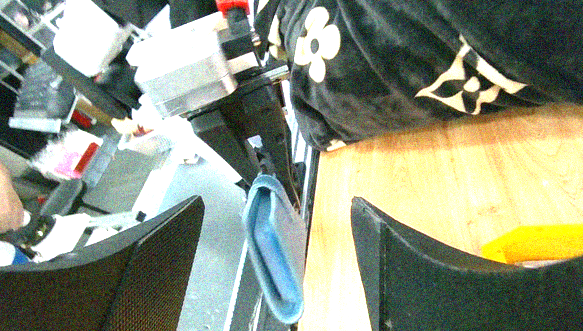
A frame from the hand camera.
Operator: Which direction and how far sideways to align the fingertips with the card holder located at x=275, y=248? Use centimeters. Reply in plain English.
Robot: For the card holder located at x=275, y=248: 0.2 cm to the left.
